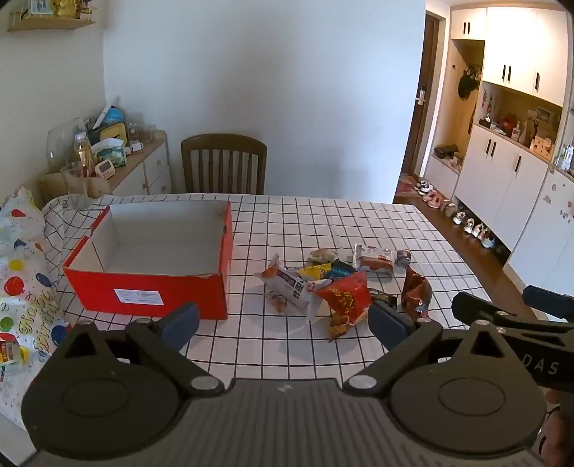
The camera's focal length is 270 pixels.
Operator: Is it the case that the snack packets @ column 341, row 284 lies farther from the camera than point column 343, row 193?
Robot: No
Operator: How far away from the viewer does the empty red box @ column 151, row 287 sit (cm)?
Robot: 34.0 cm
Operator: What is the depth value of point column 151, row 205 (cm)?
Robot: 48.6 cm
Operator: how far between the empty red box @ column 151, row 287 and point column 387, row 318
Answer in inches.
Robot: 13.0 in
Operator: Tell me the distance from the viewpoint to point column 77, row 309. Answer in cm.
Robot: 36.6 cm
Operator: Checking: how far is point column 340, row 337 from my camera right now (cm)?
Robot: 38.8 cm
